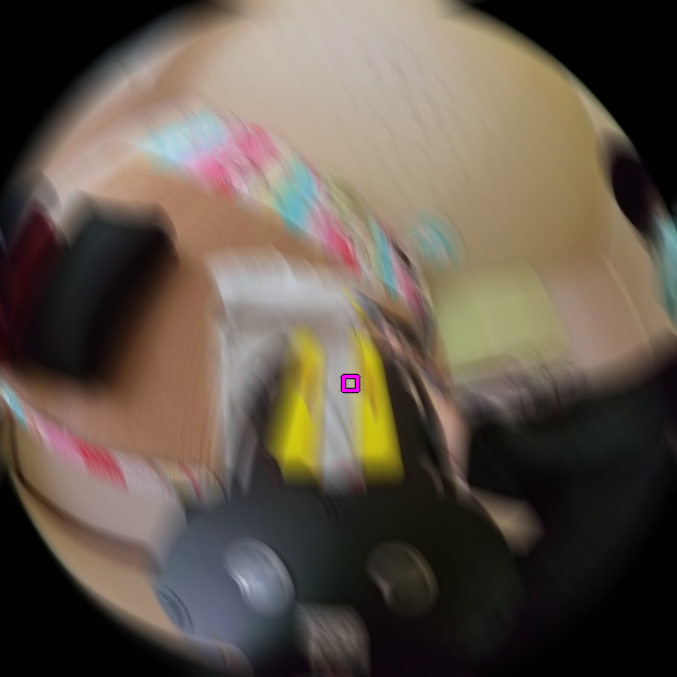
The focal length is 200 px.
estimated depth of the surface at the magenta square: 0.634 m
